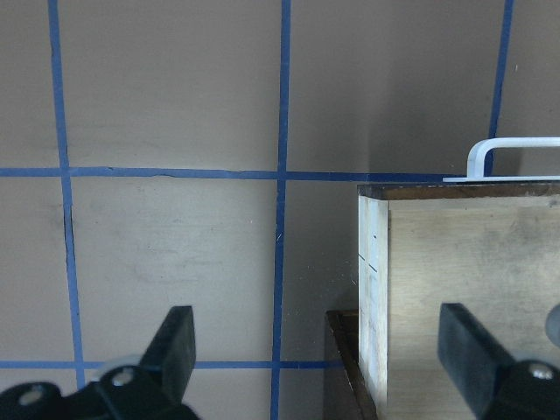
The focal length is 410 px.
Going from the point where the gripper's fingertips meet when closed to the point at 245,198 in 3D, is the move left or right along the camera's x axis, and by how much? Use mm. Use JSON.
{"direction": "left", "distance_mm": 58}

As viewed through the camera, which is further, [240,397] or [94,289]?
[240,397]

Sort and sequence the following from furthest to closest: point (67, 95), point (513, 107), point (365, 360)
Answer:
point (513, 107) → point (67, 95) → point (365, 360)

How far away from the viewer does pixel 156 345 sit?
0.116 m

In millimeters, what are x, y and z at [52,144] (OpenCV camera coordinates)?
(-253, -69, 441)

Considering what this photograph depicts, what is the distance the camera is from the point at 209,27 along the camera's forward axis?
1.402 ft

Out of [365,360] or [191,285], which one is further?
[191,285]

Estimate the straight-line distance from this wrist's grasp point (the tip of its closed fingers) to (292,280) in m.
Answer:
0.328

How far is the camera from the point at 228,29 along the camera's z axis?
42.8 centimetres

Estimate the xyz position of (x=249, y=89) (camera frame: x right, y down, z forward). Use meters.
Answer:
(-0.040, -0.129, 0.441)

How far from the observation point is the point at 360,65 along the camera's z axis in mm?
442

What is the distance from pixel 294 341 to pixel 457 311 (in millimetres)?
391

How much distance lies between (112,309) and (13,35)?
312 mm

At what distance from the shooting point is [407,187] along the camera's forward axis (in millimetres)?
287

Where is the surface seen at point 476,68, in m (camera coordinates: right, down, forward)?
(0.209, -0.155, 0.450)

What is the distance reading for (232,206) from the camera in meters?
0.464

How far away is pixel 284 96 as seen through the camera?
0.444 meters

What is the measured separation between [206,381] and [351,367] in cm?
21.3

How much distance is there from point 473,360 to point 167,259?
404 millimetres

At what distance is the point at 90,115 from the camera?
0.437 m

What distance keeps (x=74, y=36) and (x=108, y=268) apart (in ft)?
0.826

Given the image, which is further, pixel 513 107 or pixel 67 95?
pixel 513 107

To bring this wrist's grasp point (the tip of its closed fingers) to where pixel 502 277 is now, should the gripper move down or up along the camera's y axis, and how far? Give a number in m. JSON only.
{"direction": "down", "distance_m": 0.024}

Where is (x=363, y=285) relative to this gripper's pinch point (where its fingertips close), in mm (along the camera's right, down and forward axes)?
(55, 28, 198)

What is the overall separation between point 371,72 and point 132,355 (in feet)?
1.365

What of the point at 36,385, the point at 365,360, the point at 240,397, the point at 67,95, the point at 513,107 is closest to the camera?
the point at 36,385

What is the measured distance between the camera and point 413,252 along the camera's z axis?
360 millimetres
